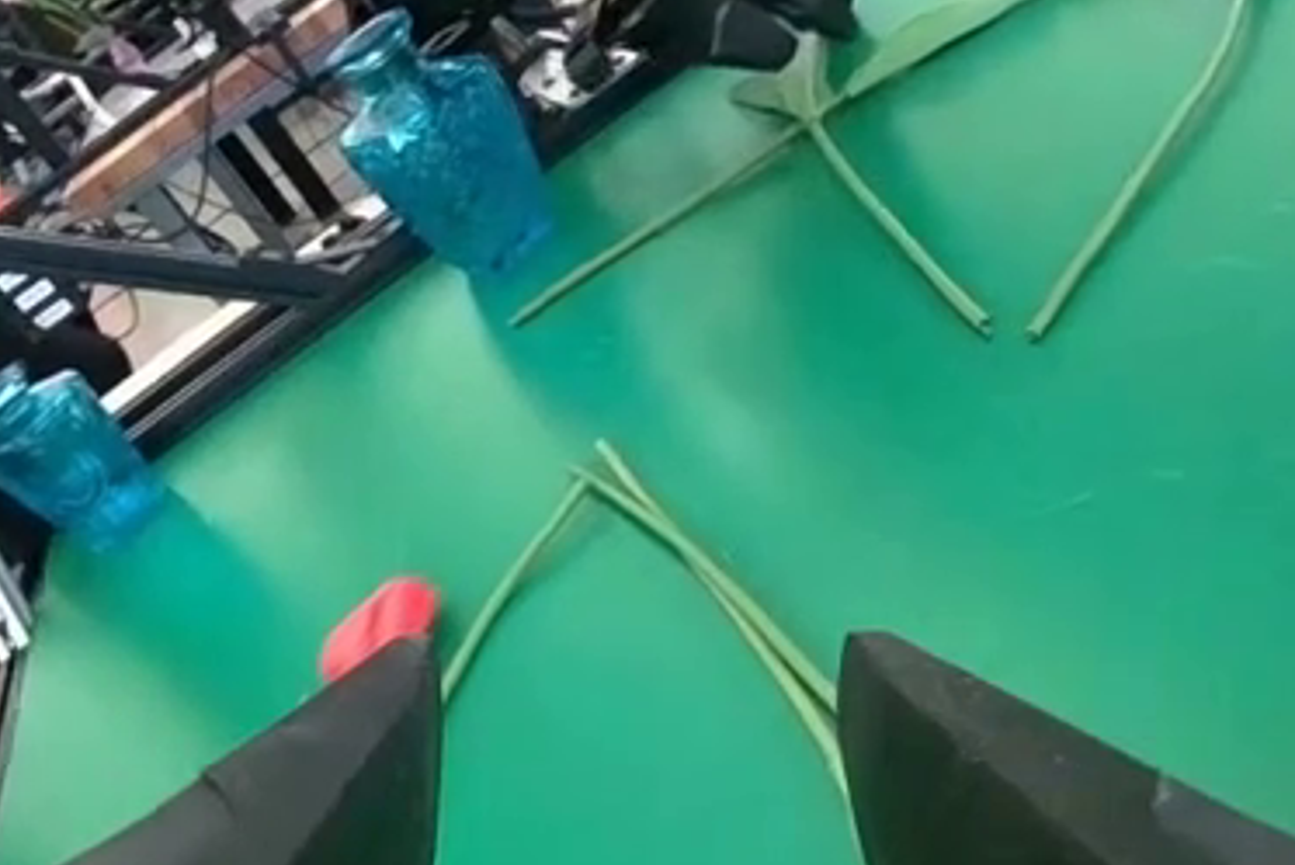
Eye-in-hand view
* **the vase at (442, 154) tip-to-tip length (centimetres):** 13
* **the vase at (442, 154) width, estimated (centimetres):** 8
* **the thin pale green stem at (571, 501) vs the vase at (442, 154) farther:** vase
